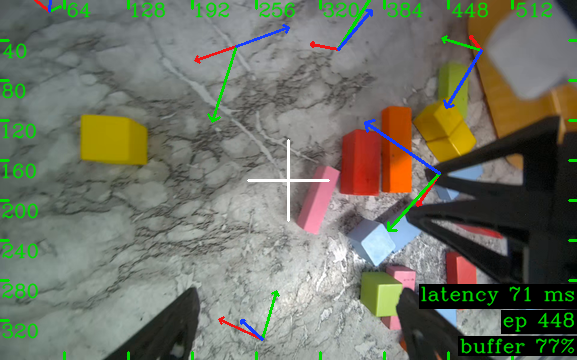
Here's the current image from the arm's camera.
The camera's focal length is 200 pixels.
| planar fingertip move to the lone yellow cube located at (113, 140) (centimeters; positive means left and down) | [12.8, -4.9] |
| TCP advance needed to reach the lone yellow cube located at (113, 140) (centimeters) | 7.7 |
